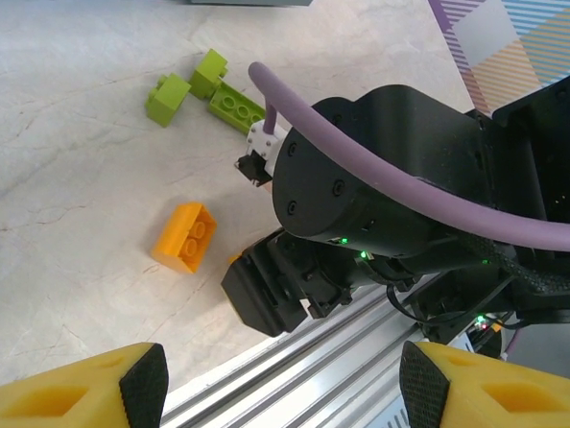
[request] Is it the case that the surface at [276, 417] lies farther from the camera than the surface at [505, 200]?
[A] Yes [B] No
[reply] A
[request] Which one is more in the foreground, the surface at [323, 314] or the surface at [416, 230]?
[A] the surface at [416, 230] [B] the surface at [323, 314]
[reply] A
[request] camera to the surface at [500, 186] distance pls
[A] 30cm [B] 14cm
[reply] B
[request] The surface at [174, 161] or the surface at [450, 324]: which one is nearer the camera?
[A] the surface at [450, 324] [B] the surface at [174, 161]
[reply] B
